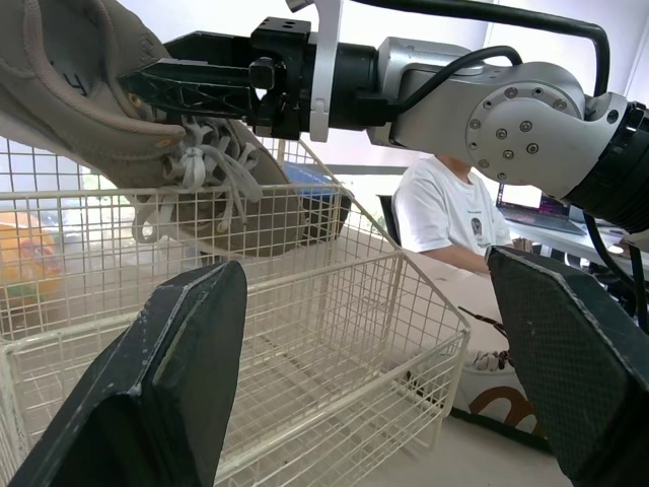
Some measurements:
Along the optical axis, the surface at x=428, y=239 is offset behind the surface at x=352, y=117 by 76.0 centimeters.
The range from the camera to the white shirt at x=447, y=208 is 98.8 centimeters.
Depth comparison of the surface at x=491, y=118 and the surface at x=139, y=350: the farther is the surface at x=491, y=118.
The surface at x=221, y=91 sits 19.4 centimeters from the camera.
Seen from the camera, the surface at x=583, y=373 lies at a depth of 6.4 centimeters.
